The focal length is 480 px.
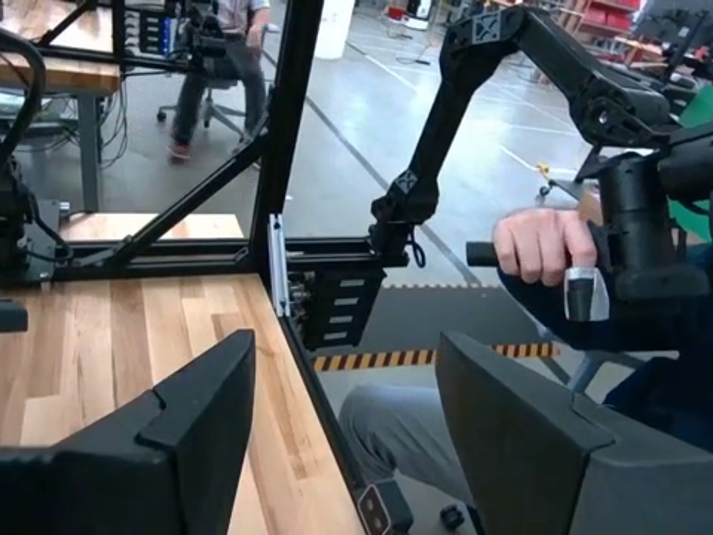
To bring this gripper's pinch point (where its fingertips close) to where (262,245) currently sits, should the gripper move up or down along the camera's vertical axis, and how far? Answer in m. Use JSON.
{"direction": "up", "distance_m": 0.054}

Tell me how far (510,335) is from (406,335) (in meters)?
0.541

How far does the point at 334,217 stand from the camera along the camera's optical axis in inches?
112.81

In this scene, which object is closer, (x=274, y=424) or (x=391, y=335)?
(x=274, y=424)

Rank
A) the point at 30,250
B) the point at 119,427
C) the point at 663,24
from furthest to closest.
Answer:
the point at 663,24
the point at 30,250
the point at 119,427

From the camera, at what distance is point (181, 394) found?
0.230 ft

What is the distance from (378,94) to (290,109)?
16.015ft

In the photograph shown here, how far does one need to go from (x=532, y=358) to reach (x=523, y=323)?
0.648 ft

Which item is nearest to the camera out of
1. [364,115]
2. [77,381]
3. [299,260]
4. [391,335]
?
[77,381]

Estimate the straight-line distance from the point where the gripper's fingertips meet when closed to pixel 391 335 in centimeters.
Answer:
197.8

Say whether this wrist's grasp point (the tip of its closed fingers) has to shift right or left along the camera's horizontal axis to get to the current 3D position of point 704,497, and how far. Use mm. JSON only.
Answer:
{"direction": "right", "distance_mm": 32}

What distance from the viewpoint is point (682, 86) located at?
332.4 cm

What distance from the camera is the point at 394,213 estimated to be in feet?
2.772

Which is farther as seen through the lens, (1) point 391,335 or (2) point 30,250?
(1) point 391,335

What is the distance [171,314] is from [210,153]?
2.607 m

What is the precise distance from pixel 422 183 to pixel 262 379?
0.417 meters

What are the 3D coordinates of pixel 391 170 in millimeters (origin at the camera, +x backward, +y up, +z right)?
(-3640, 724, 250)

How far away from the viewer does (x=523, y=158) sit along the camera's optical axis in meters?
4.629

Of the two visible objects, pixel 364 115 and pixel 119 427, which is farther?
pixel 364 115

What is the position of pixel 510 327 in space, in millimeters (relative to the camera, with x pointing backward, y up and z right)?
(-2348, -286, 720)

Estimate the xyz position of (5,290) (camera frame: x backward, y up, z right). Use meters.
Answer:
(-0.607, -0.031, -0.477)

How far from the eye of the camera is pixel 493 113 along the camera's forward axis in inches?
222.86

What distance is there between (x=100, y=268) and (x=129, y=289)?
2.05 inches

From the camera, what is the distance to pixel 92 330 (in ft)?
1.943

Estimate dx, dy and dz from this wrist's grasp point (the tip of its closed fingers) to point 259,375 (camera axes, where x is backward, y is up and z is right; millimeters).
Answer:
(-499, -118, -126)

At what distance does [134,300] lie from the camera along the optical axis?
658mm

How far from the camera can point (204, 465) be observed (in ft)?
0.217
